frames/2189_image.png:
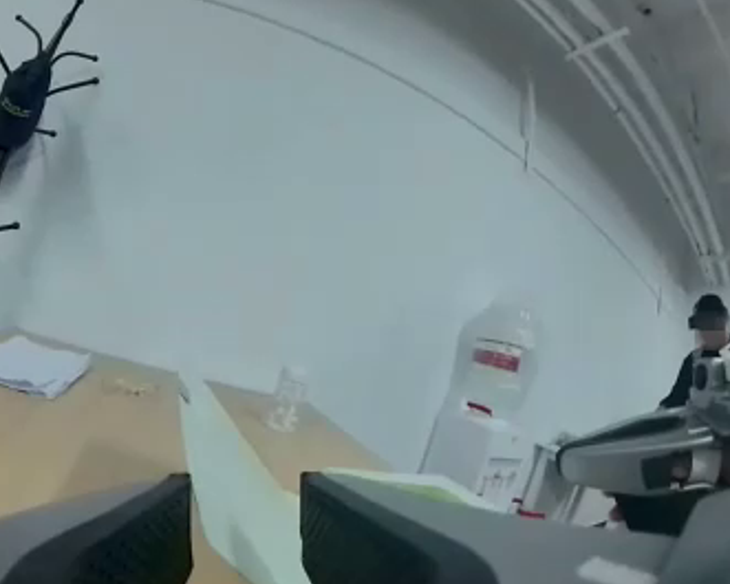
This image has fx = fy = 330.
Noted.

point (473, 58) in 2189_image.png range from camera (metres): 1.65
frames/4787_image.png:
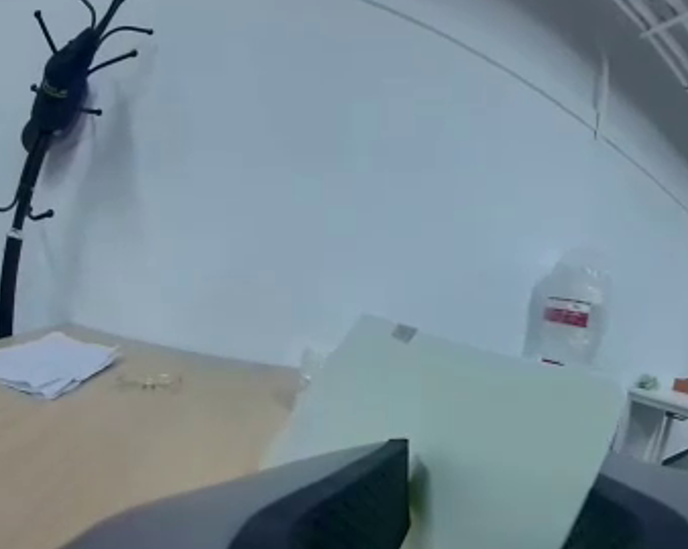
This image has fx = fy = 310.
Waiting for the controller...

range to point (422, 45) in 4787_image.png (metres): 1.04
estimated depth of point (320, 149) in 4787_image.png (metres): 0.99
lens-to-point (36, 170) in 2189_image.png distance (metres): 0.65
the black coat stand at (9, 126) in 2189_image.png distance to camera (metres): 0.47
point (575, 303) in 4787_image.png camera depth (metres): 0.89
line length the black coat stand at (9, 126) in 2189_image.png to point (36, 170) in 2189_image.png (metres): 0.23
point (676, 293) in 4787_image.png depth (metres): 1.26
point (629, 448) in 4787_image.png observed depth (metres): 1.20
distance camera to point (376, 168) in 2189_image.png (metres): 1.27
